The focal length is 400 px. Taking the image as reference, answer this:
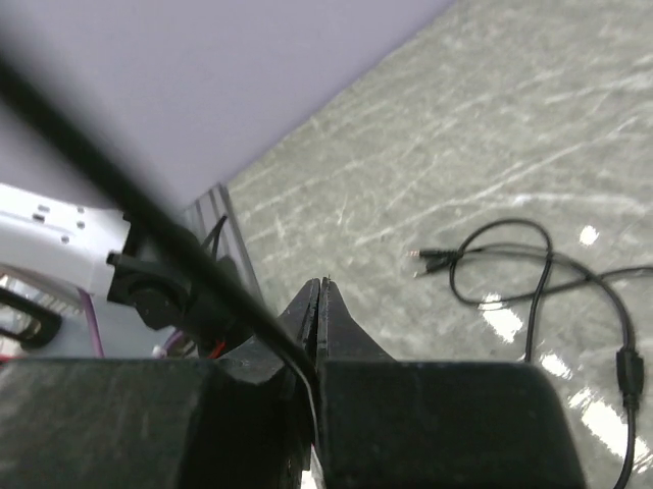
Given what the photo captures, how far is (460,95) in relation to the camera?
1.611ft

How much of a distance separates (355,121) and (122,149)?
35.0 centimetres

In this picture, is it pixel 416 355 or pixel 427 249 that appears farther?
pixel 427 249

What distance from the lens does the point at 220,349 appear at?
428mm

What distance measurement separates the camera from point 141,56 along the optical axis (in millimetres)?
537

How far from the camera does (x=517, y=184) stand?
371mm

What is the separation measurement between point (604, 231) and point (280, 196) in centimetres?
39.0

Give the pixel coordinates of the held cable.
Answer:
(123, 195)

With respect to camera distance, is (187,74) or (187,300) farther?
(187,74)

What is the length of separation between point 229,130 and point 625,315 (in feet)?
1.861

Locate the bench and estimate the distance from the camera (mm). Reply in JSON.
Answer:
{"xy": [429, 133], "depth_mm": 479}

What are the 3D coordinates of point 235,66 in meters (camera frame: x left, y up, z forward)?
(0.146, 0.259, 0.587)

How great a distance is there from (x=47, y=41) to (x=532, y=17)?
613mm

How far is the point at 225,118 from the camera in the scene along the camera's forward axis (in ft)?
2.048

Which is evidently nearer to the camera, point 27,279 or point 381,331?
point 381,331

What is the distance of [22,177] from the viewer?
0.568 metres

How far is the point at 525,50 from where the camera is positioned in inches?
18.87

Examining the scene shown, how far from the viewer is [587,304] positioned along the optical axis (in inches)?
11.04

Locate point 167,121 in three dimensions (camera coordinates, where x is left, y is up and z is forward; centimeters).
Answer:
(24.9, 18.1, 59.6)

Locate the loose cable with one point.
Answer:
(531,256)
